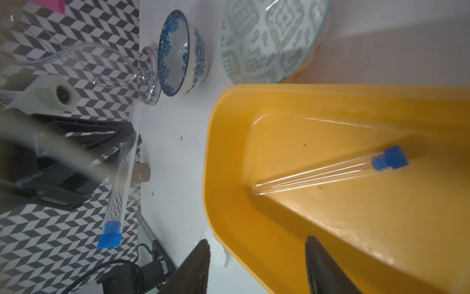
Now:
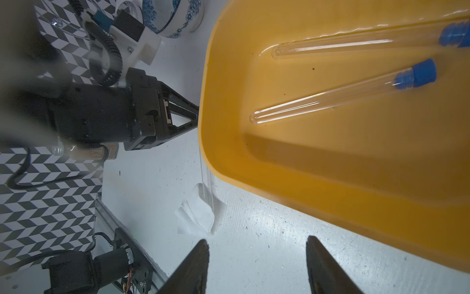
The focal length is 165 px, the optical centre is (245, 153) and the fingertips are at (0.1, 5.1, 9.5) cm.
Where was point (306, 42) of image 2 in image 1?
[297, 120]
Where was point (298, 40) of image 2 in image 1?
[291, 116]
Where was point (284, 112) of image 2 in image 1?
[280, 187]
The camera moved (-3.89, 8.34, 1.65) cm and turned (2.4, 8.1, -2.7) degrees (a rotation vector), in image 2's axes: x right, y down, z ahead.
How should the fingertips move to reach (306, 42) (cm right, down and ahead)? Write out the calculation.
In image 1: (297, 120)
Lens distortion: small
With the camera's turn undone = (297, 120) rotated by (-2.4, -8.1, 2.7) degrees = (273, 130)
Disparity in y = 130 − 42 = 88 px
Pixels from centre = 130 − 153 = -23 px
Depth = (focal length × move down − pixels from centre × move ahead) / disparity = (165 × 8.34 − (-23) × 1.65) / 88 = (1376.1 − (-37.95)) / 88 = 1414.05 / 88 = 16.1 cm
Right of the camera ≈ 6.0 cm
Down from the camera ≈ -10.1 cm
Offset = (right, down, depth) − fingertips = (6.0, -10.1, 16.1) − (0.1, 5.1, 9.5) = (5.9, -15.2, 6.6) cm
Would the fingertips close on that exact spot? no
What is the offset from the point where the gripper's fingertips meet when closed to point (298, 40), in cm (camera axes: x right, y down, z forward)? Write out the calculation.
In image 1: (291, 116)
Lens distortion: small
With the camera's turn undone = (291, 116) rotated by (-2.4, -8.1, 2.7) degrees = (268, 126)
Disparity in y = 126 − 40 = 86 px
Pixels from centre = 126 − 153 = -27 px
Depth = (focal length × move down − pixels from centre × move ahead) / disparity = (165 × 8.34 − (-27) × 1.65) / 86 = (1376.1 − (-44.55)) / 86 = 1420.65 / 86 = 16.5 cm
Right of the camera ≈ 5.3 cm
Down from the camera ≈ -10.6 cm
Offset = (right, down, depth) − fingertips = (5.3, -10.6, 16.5) − (0.1, 5.1, 9.5) = (5.2, -15.7, 7.0) cm
Would the fingertips close on that exact spot? no
